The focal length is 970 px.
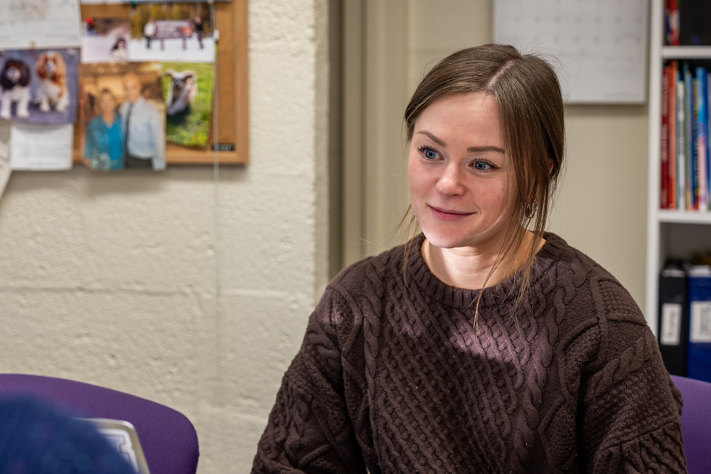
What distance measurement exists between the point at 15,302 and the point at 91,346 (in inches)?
8.4

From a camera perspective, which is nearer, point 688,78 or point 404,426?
point 404,426

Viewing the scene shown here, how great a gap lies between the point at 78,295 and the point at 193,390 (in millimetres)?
347

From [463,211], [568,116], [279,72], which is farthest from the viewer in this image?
[568,116]

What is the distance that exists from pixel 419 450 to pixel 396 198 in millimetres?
1121

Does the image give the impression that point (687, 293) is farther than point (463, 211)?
Yes

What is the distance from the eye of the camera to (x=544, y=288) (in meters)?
1.42

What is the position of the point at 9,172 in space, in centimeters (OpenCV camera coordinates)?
(-79, -15, 218)

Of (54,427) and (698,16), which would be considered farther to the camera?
(698,16)

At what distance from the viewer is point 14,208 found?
220cm

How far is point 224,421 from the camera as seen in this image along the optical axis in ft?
7.09

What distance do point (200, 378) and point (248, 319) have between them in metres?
0.18

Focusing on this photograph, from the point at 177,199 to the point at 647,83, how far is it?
1.15 m

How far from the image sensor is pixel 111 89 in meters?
2.11

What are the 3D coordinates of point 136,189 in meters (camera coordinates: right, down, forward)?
(-0.49, -0.11, 2.15)

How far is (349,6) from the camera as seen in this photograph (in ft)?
7.80

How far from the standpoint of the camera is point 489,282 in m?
1.45

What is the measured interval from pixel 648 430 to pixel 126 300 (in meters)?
1.27

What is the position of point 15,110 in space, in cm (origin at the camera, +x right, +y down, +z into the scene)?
(-76, -28, 215)

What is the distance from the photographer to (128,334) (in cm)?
219

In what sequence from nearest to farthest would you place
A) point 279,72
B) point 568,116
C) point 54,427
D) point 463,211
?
point 54,427 → point 463,211 → point 279,72 → point 568,116

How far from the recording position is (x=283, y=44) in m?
2.06

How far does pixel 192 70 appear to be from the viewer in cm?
208
